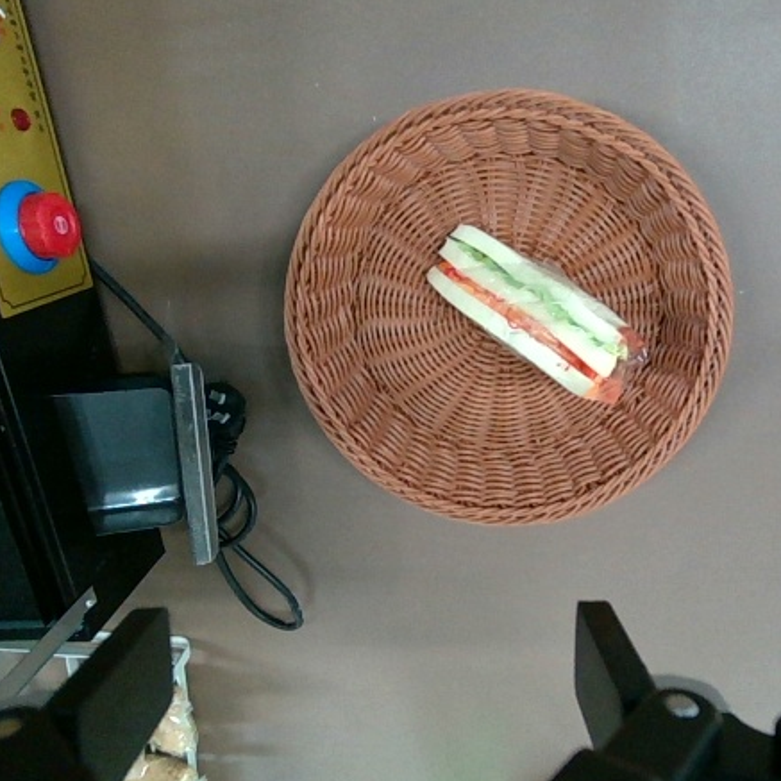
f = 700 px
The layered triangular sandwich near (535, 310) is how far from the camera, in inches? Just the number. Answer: 16.3
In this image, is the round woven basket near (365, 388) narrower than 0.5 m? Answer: Yep.
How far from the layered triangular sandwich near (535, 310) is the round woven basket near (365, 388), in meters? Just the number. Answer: 0.160
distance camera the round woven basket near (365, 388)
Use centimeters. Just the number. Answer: 51.3
